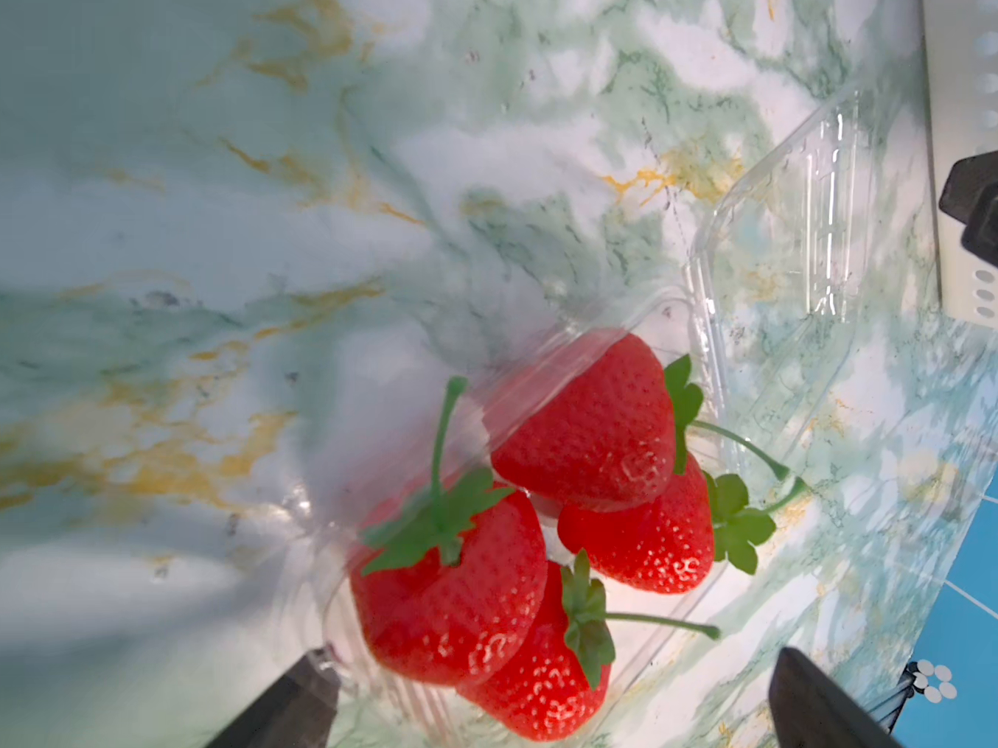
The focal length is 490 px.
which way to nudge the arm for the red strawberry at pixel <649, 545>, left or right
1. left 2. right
2.
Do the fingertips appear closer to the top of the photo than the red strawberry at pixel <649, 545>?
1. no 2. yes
1.
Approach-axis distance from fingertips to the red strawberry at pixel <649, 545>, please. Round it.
0.04 m
